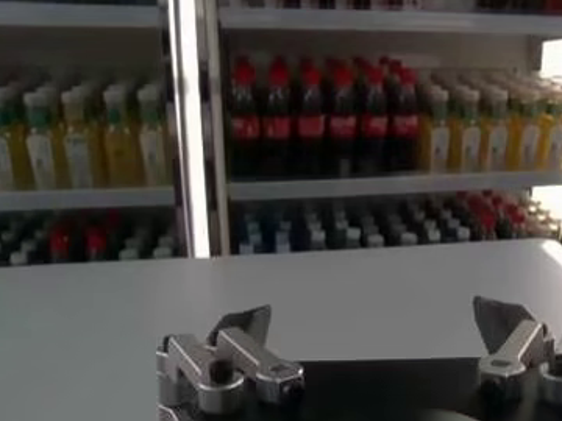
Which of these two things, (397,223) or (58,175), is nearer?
(58,175)

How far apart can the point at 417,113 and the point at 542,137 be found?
315mm

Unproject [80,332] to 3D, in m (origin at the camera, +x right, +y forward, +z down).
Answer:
(-0.174, 0.487, 0.108)

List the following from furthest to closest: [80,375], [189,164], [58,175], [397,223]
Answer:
1. [397,223]
2. [58,175]
3. [189,164]
4. [80,375]

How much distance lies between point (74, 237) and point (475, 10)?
103.5cm

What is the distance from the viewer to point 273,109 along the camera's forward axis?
3.656 ft

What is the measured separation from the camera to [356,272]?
575 mm

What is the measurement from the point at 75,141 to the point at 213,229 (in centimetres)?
33.1

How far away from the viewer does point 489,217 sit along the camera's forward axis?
4.014 feet

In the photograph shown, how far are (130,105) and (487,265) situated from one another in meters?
0.84

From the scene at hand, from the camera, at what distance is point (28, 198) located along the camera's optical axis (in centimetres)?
111.8

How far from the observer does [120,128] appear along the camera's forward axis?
1.12 m

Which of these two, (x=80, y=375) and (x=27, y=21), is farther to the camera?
(x=27, y=21)

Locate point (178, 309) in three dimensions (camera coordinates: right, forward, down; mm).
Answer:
(-96, 516, 95)

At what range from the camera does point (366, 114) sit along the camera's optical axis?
3.679ft

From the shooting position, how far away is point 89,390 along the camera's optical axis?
41.3 cm

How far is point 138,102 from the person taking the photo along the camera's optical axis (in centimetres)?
114.4

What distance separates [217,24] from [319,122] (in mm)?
286

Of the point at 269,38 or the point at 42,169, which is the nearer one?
the point at 42,169

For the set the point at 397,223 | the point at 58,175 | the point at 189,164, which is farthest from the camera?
the point at 397,223

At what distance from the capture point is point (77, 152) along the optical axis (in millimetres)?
1122

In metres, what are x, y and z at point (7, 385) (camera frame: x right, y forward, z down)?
(-0.203, 0.423, 0.132)

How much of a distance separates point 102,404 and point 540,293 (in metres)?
0.42
